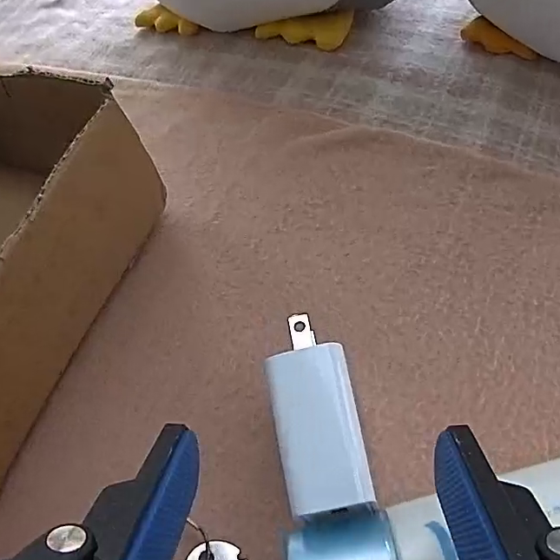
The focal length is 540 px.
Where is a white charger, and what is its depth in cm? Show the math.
Pixel: (309, 378)
Edge pixels: (274, 422), (355, 405)
Apparent size = √((355 - 274)² + (422 - 405)²) = 83 px
Real size ≈ 2.2 cm
Depth = focal length · real size / apparent size = 540 · 2.2 / 83 = 14.3 cm
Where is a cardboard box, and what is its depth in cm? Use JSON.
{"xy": [29, 178], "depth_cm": 25.2}
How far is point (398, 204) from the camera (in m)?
0.213
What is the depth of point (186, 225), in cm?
22.3
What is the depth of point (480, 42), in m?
0.258
